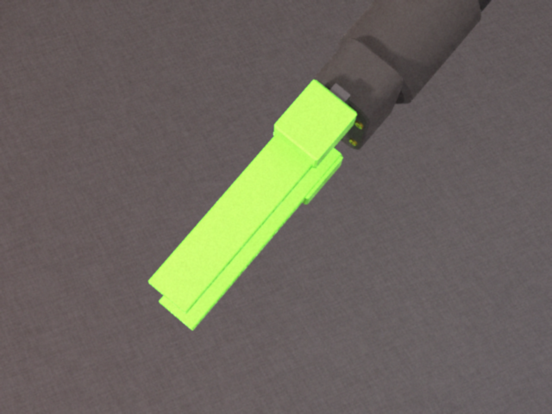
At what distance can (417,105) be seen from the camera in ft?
3.646

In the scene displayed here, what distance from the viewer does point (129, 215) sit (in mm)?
1014

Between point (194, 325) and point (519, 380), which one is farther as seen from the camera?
point (519, 380)

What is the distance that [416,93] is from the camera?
0.632 meters

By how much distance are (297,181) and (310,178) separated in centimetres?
7.6

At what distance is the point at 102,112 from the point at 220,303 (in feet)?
0.760

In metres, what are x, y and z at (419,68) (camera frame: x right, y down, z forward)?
(0.073, -0.071, 0.622)

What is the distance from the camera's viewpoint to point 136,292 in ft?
3.164

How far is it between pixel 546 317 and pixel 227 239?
1.519ft

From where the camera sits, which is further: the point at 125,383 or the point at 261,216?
the point at 125,383

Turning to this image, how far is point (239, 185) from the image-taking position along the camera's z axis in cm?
58.3

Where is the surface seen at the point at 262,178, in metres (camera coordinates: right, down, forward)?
(-0.006, -0.013, 0.584)

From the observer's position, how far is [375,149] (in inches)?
42.29

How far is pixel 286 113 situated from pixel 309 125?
0.012m

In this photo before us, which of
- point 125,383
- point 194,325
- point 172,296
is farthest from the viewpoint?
point 125,383

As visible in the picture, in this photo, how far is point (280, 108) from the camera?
1101mm

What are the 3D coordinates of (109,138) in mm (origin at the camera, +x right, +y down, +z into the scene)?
(-145, -60, 1068)

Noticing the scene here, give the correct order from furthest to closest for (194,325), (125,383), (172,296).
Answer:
(125,383)
(194,325)
(172,296)

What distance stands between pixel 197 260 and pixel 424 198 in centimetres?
49.5

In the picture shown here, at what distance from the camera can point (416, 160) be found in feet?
3.504

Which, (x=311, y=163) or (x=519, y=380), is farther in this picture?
(x=519, y=380)

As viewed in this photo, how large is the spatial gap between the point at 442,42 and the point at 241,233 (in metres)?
0.148

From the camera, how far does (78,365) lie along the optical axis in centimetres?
92.0
